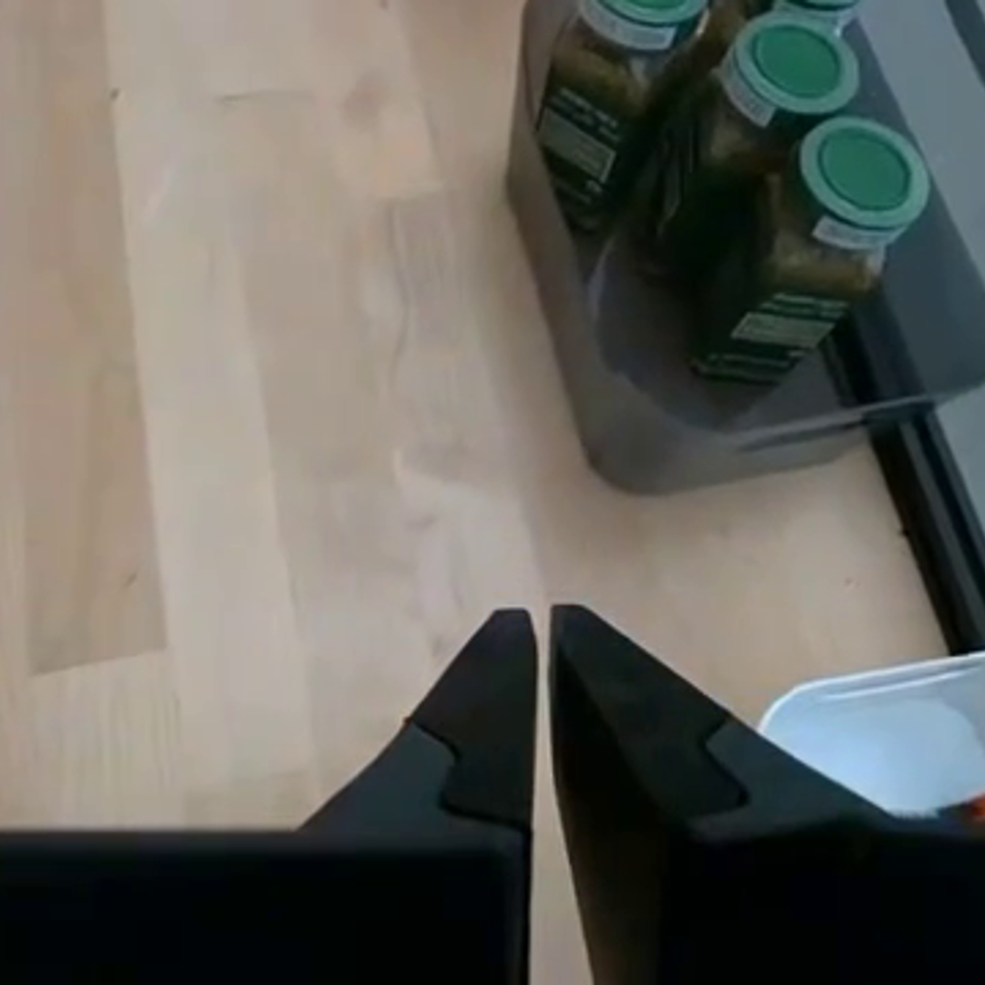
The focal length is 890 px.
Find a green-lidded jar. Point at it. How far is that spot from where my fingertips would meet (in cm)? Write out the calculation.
Where the fingertips would meet: at (533, 649), depth: about 10.9 cm
Green-lidded jar: at (846, 201), depth: about 28.2 cm
Forward = object depth - fingertip depth = 28.2 - 10.9 = 17.3 cm
Right of the fingertips: about 11.8 cm
Down from the fingertips: about -11.4 cm
Straight-line distance = sqrt(forward^2 + right^2 + down^2) = sqrt(17.3^2 + 11.8^2 + (-11.4)^2) = 23.8 cm
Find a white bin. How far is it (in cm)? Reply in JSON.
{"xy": [926, 734], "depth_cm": 33.5}
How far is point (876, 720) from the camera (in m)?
0.34
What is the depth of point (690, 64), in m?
0.32
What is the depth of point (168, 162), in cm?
38.8
